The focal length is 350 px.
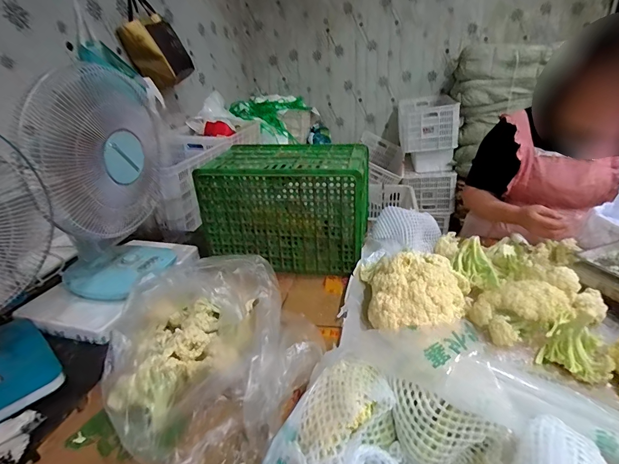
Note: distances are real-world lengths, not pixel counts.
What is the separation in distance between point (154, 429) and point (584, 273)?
42.28 inches

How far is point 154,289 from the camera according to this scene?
2.360 feet

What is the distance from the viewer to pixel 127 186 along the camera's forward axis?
931 mm

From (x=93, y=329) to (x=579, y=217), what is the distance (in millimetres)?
1469

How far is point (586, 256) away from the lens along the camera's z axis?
3.038ft

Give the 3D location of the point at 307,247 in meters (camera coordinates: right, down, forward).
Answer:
(-0.007, 0.049, 1.068)

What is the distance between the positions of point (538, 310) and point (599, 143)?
648 millimetres

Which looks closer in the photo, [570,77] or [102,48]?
[570,77]

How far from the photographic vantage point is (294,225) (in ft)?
3.44

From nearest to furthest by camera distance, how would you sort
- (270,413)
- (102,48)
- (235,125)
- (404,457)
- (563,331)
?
1. (404,457)
2. (270,413)
3. (563,331)
4. (102,48)
5. (235,125)

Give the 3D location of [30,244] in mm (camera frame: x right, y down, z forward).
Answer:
(-588, 26, 729)

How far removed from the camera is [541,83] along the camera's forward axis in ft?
3.13

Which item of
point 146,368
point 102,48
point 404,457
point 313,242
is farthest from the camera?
point 102,48

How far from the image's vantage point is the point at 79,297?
100.7 cm

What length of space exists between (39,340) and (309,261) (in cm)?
71.4

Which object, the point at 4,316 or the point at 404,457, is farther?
the point at 4,316

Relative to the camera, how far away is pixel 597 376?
67.1 cm

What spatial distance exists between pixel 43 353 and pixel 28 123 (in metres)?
0.51

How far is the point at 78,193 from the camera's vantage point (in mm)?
821

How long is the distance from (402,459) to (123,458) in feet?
1.56

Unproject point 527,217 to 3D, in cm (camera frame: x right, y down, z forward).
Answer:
(63.3, -4.1, 100.2)

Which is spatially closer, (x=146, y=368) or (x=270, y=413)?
(x=270, y=413)

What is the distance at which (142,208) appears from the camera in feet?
3.37
